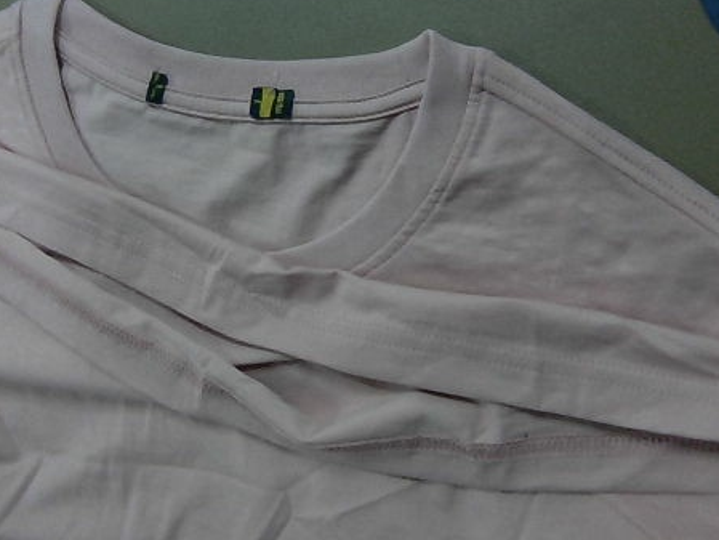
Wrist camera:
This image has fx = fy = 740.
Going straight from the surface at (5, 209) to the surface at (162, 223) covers 7.5 centimeters.
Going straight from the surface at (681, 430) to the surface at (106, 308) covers 22.3 centimeters.
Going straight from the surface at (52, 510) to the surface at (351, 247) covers 17.8 centimeters.
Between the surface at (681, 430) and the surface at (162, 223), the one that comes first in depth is the surface at (681, 430).
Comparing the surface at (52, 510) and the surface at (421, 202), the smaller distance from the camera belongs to the surface at (421, 202).
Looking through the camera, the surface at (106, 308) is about 30.7 centimeters away.
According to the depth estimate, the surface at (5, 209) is 31.4 centimeters from the camera.
